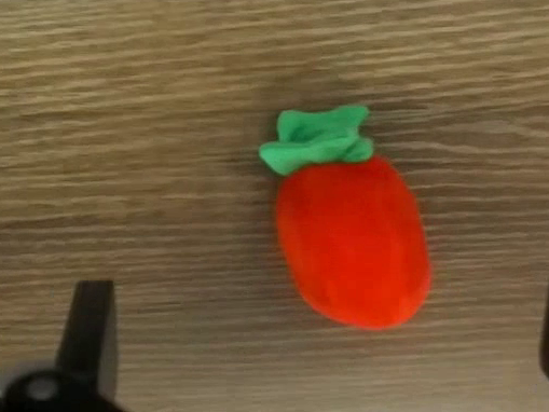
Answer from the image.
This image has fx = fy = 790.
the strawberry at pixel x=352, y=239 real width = 45 mm
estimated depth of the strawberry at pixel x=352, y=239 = 242 mm
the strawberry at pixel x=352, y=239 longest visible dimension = 72 mm
